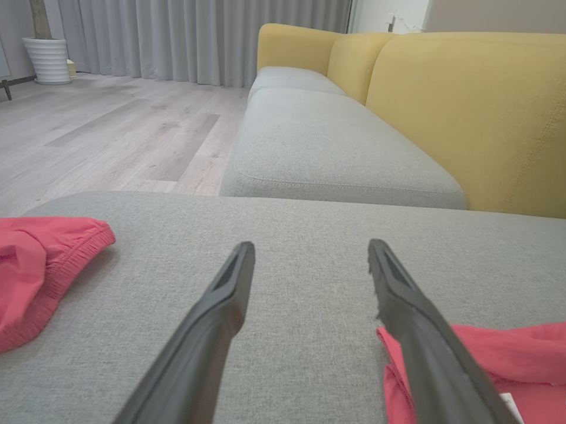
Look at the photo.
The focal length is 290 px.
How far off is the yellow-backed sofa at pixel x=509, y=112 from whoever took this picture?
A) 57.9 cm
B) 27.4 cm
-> A
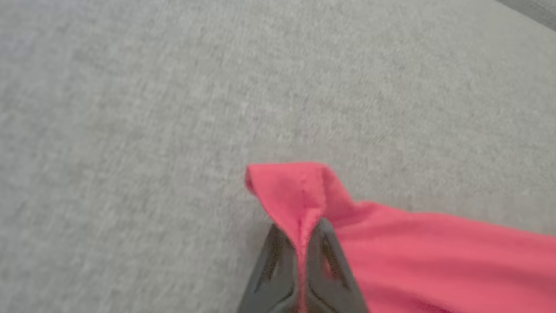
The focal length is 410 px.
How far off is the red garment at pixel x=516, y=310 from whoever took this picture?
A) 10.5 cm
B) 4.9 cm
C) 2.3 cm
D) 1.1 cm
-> A
